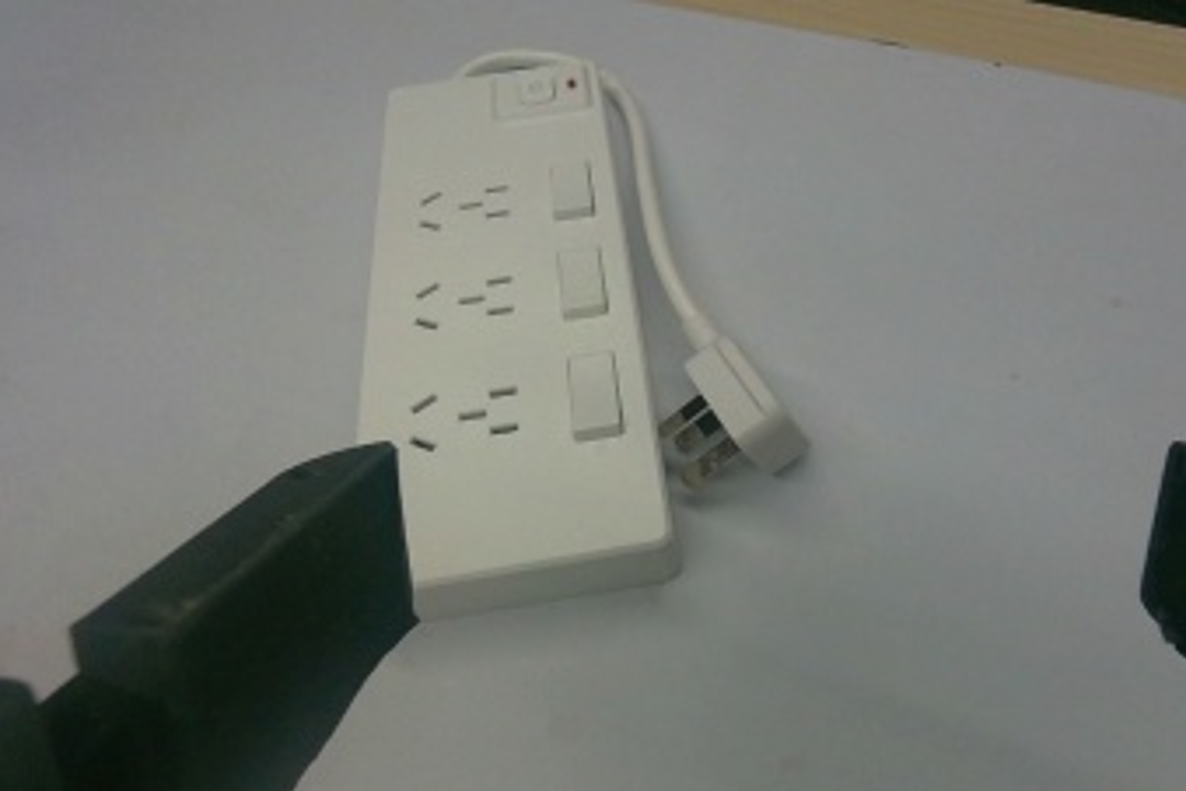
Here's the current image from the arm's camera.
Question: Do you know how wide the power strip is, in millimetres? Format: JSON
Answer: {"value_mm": 84}

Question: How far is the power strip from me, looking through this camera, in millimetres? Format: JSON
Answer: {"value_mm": 229}

